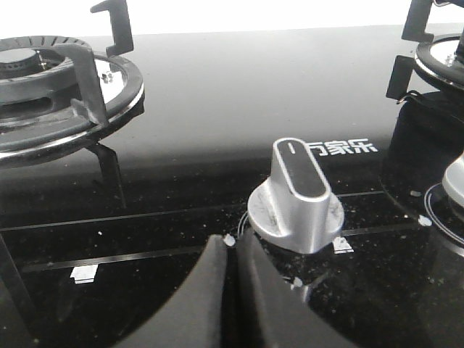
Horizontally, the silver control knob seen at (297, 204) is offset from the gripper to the right.
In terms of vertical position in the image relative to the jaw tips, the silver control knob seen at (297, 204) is further up.
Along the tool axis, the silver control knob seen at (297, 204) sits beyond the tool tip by 0.02 m.
